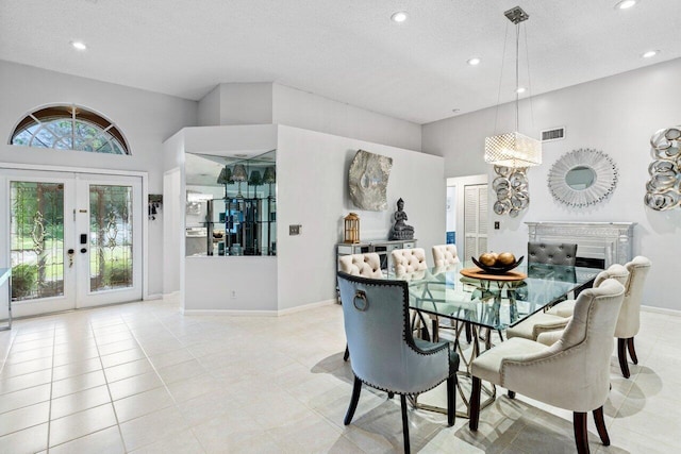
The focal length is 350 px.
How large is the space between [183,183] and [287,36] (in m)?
2.33

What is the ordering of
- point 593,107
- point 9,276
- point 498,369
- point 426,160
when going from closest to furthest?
point 498,369 → point 9,276 → point 593,107 → point 426,160

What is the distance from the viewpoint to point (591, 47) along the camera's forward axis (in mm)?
4094

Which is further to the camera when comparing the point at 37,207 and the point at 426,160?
the point at 426,160

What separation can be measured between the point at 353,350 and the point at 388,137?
541cm

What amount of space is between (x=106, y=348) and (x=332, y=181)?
11.1 ft

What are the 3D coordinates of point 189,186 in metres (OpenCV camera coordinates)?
(-2.03, -0.55, 4.72)

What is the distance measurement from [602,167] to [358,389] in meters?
5.00

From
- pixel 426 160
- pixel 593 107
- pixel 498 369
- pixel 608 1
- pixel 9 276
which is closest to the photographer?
pixel 498 369

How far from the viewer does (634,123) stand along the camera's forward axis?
4.78 metres

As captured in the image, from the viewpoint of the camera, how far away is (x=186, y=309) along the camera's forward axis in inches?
183

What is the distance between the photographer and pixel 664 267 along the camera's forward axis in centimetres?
459

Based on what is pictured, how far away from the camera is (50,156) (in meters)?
4.73

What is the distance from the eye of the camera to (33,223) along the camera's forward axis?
15.3ft

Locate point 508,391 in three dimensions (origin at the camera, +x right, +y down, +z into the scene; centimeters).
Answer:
(122, 120, 255)

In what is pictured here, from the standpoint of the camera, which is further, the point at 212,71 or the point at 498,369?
the point at 212,71

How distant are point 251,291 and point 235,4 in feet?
10.6

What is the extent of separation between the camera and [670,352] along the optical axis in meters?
3.32

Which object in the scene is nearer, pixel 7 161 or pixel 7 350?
pixel 7 350

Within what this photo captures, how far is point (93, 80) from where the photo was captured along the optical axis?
4.98 m

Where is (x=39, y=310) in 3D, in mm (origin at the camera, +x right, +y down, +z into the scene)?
(-4031, 1127, 4691)

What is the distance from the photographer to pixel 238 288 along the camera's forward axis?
4.63m

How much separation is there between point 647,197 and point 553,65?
215 cm
